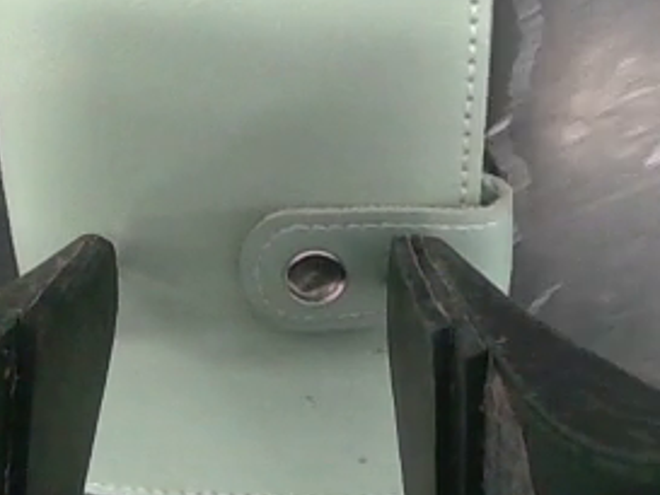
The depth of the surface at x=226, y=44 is 5.3 in.
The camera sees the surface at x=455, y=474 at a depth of 3.9 in.
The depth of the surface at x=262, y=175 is 5.7 in.
